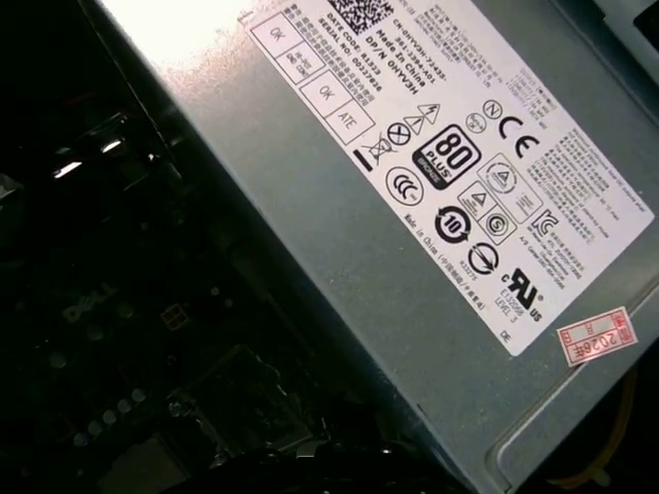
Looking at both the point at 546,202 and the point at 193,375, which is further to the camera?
the point at 193,375

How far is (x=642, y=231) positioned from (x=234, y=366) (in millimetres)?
172

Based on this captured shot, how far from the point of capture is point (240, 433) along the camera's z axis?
194mm

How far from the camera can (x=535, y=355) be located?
72 millimetres

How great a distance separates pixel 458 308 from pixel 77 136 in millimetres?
164

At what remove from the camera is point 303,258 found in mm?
69

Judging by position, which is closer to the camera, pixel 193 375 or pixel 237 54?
pixel 237 54

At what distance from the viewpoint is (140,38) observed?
7.2 cm

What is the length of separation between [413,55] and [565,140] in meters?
0.035

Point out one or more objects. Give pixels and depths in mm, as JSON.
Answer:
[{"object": "power-supply box", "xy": [413, 268], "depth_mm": 72}]

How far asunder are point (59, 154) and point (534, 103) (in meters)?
0.169

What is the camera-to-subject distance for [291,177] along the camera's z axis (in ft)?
0.235

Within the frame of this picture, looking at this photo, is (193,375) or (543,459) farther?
(193,375)

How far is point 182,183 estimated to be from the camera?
0.216 meters

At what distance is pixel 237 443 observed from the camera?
0.192 m

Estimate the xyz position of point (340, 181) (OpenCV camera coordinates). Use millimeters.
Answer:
(2, -13, 73)

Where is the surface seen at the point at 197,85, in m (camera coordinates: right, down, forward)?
(-0.023, -0.030, 0.072)

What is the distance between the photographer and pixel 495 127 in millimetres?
79
